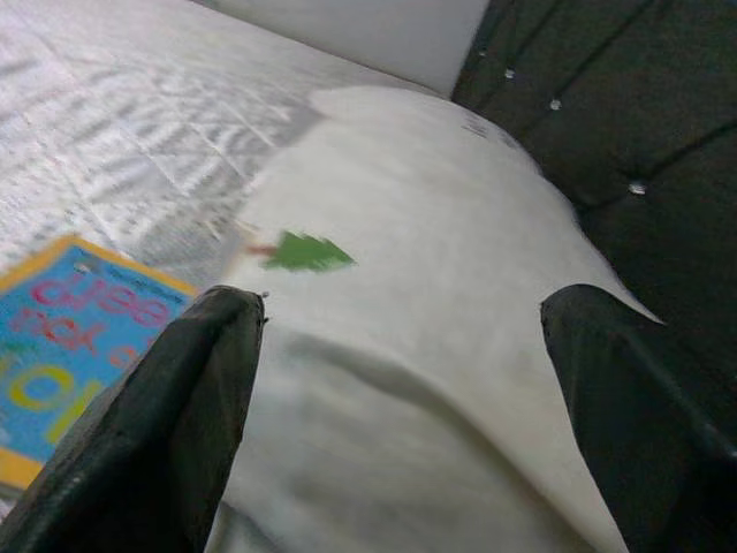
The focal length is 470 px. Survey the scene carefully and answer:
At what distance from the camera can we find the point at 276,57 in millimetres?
1108

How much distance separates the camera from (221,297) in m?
0.088

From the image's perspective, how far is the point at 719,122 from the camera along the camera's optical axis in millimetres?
410

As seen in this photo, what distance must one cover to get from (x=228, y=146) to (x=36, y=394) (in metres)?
0.437

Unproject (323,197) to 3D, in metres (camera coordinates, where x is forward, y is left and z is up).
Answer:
(0.307, 0.029, 0.049)

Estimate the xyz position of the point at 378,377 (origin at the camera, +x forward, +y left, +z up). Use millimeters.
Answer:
(207, -4, -46)

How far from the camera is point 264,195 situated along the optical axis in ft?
1.118

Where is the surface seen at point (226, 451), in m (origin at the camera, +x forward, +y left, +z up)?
(0.081, 0.025, -0.031)

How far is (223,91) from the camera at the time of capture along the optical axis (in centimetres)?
80.5

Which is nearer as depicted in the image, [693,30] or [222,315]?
[222,315]

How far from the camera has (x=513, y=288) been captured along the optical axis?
0.256m

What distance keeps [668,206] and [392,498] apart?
38.9 cm

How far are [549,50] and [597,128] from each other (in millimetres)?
274

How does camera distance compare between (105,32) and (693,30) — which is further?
(105,32)

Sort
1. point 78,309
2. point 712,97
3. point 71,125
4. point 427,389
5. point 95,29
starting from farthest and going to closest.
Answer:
point 95,29 → point 71,125 → point 712,97 → point 78,309 → point 427,389

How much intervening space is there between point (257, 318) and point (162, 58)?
901mm

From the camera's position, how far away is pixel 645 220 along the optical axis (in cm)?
46.4

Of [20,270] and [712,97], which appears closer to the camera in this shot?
[20,270]

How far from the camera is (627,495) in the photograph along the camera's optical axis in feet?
0.242

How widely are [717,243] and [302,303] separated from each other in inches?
13.70

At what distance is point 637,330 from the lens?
0.248 ft

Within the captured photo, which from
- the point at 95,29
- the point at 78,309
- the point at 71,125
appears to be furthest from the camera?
the point at 95,29

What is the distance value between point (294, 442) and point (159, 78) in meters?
0.730
